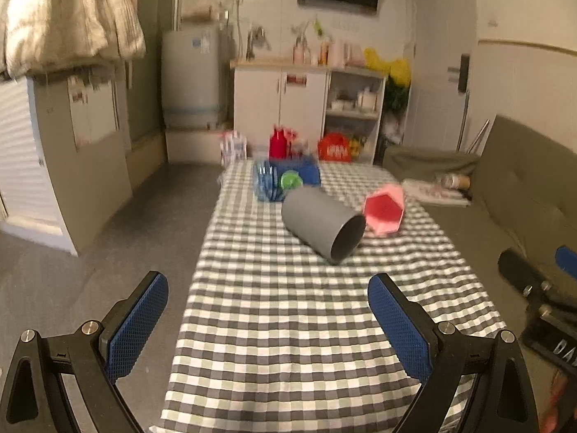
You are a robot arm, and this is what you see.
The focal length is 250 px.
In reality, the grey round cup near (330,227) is 2.6 in wide.
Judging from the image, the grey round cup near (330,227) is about 4.6 in long.
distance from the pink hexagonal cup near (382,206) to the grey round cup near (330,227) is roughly 5.5 in
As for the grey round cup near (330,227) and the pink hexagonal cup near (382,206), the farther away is the pink hexagonal cup.
